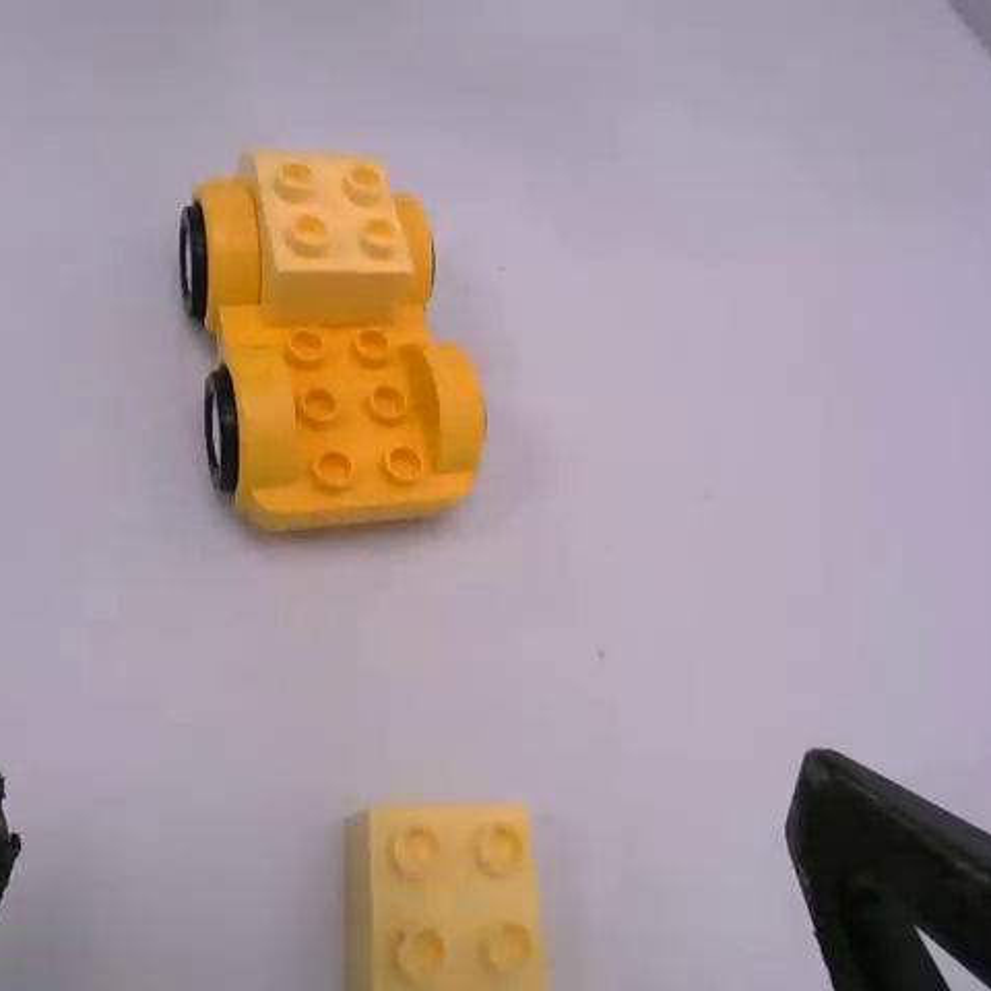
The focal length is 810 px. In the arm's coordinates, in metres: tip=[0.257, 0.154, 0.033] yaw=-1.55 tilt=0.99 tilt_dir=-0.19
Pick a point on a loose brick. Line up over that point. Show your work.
Loose brick: pixel (446, 901)
Spot straight below the gripper: (289, 862)
Offset right in the picture ≈ 0.025 m
Offset up in the picture ≈ -0.008 m
Picture right, in the arm's axes = (cos(yaw), sin(yaw)) = (cos(-1.55), sin(-1.55)) = (0.021, -1.000)
Picture up, in the arm's axes = (-sin(yaw), cos(yaw)) = (1.000, 0.021)
Move = offset right · picture right + offset up · picture up = 0.025 · (0.021, -1.000) + (-0.008) · (1.000, 0.021) = (-0.007, -0.025) m
Target = tip + move = (0.257, 0.154) + (-0.007, -0.025) = (0.250, 0.129) m
Distance to move = √((-0.007)² + (-0.025)²) = 0.026 m
Already lined up (within 0.02 m)? 0.026 ≥ 0.02, so no
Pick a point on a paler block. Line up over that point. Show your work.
Paler block: pixel (339, 279)
Spot straight below the gripper: (289, 862)
Offset right in the picture ≈ -0.002 m
Offset up in the picture ≈ 0.113 m
Picture right, in the arm's axes = (cos(yaw), sin(yaw)) = (cos(-1.55), sin(-1.55)) = (0.021, -1.000)
Picture up, in the arm's axes = (-sin(yaw), cos(yaw)) = (1.000, 0.021)
Move = offset right · picture right + offset up · picture up = -0.002 · (0.021, -1.000) + 0.113 · (1.000, 0.021) = (0.113, 0.004) m
Target = tip + move = (0.257, 0.154) + (0.113, 0.004) = (0.370, 0.158) m
Distance to move = √(0.113² + 0.004²) = 0.113 m
Already lined up (within 0.02 m)? 0.113 ≥ 0.02, so no
